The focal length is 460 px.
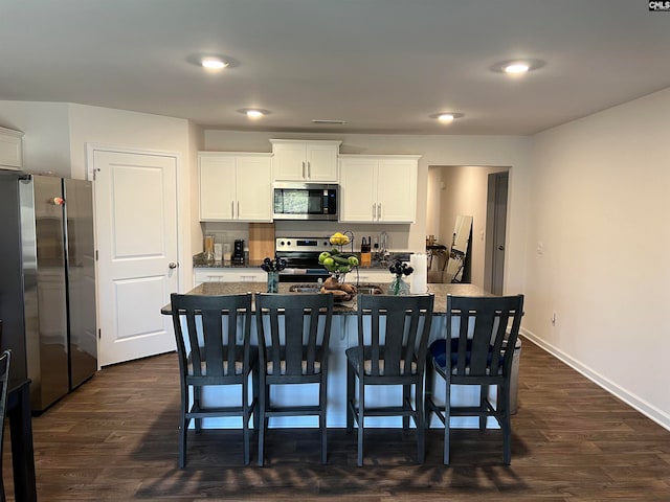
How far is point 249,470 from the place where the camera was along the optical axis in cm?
260

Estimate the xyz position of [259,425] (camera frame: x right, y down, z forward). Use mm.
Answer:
(-466, 1069, 2799)

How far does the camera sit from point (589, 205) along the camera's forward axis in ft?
13.4

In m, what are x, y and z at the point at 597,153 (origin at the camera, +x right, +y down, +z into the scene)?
(2.30, -0.86, 4.00)

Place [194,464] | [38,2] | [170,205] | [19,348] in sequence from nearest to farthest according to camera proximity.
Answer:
[38,2]
[194,464]
[19,348]
[170,205]

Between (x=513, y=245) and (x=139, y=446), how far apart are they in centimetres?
440

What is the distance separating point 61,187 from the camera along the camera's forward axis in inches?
134

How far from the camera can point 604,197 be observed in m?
3.88

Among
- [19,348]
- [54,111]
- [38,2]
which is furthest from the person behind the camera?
[54,111]

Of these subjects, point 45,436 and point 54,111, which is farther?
point 54,111

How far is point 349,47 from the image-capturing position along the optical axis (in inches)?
96.5

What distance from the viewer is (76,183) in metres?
3.63

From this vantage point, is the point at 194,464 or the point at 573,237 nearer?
the point at 194,464

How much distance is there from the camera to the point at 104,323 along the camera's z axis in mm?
4160

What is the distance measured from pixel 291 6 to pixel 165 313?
1845mm

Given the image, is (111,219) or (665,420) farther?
(111,219)

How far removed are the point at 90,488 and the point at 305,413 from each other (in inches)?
46.8

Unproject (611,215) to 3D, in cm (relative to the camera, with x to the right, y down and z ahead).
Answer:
(229, -29, 377)

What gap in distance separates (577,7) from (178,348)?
8.31 feet

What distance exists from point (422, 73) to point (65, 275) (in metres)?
2.98

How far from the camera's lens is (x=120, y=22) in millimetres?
2156

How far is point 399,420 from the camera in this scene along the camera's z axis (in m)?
3.12

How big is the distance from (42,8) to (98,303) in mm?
2719
